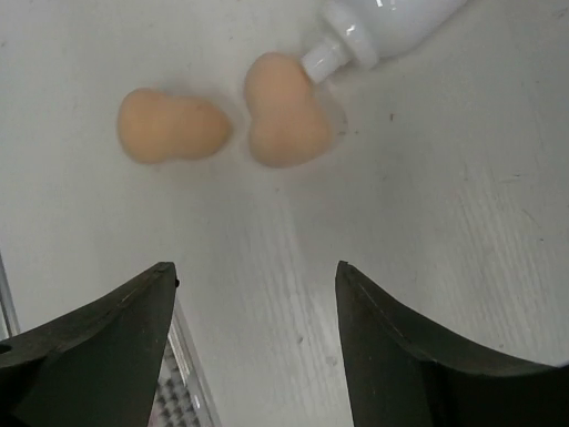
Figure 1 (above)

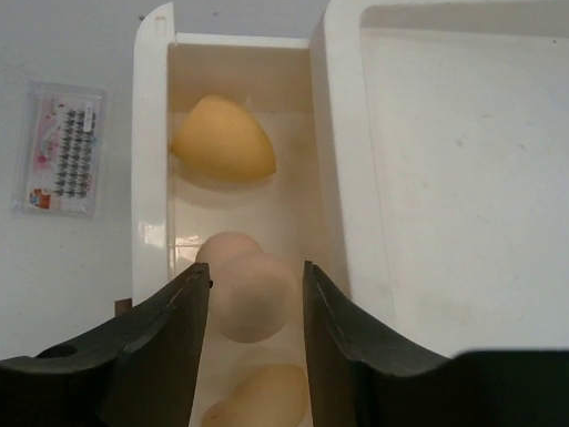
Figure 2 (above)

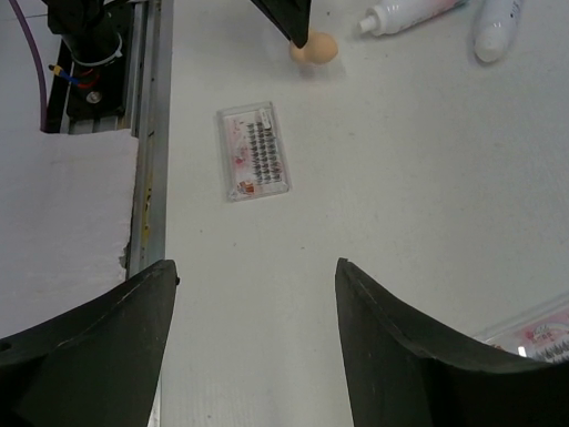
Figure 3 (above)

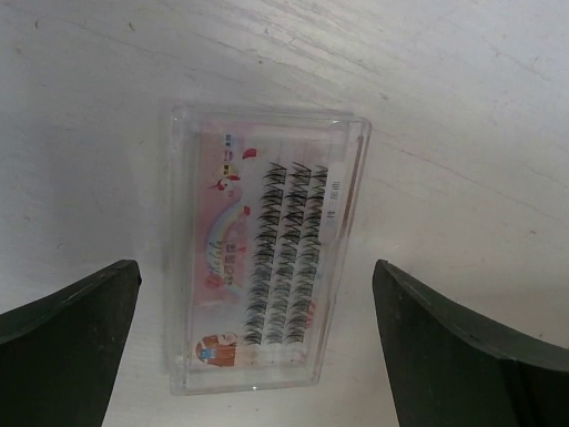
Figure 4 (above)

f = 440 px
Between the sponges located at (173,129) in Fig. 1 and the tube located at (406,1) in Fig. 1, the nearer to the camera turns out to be the tube.
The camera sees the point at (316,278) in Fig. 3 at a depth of 40 cm.
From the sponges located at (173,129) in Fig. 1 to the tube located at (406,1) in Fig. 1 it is 12 cm.
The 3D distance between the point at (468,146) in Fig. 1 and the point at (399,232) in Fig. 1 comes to 5 cm.
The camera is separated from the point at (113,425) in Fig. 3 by 9 cm.
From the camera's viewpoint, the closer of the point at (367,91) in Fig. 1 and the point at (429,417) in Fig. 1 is the point at (429,417) in Fig. 1.
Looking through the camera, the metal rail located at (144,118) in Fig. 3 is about 51 cm away.
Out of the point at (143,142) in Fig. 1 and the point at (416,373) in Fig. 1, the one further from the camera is the point at (143,142) in Fig. 1.
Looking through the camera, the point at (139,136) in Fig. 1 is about 21 cm away.
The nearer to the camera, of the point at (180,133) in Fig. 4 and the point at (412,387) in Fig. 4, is the point at (412,387) in Fig. 4.
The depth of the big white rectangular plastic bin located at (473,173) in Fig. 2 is 19 cm.
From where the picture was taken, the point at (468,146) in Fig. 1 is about 20 cm away.
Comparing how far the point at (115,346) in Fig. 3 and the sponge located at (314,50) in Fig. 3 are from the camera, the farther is the sponge located at (314,50) in Fig. 3.
